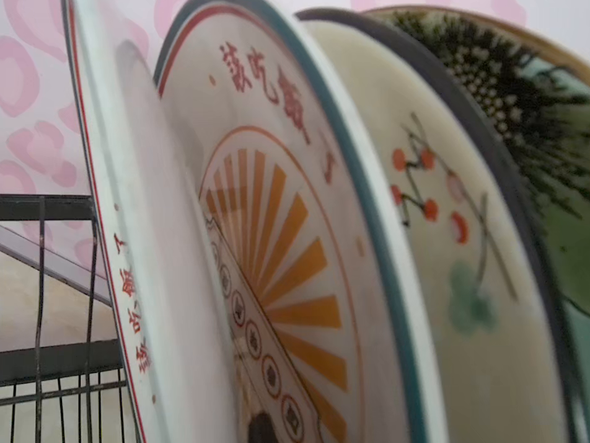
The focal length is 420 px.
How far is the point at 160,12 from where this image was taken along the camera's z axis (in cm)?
28.7

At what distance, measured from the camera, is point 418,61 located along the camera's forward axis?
89 millimetres

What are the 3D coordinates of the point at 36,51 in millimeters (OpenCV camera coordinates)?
(-221, -135, 318)

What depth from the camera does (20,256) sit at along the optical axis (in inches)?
17.01

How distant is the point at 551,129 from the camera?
9.2 cm

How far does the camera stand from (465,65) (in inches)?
4.01

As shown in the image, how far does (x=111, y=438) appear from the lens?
1.159 feet

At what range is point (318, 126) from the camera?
78 millimetres

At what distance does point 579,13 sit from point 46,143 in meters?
0.420

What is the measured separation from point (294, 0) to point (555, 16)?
0.150m

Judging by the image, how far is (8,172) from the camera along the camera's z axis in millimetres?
404

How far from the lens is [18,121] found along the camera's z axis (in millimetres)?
363

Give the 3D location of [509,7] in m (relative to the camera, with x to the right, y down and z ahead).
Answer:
(0.121, -0.116, 0.261)

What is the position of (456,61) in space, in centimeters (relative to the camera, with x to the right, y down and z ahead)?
(3.6, -3.5, 10.3)
